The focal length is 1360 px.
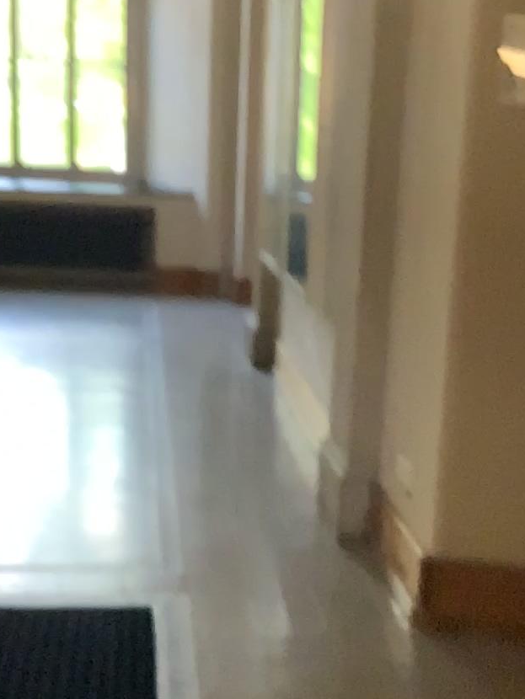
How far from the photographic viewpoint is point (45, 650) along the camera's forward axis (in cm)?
369

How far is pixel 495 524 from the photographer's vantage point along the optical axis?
3973 millimetres

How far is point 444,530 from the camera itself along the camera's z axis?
3.98 metres

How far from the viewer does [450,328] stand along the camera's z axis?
390cm

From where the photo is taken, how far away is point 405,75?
14.9ft

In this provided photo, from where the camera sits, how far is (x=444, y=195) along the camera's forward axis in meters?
3.97
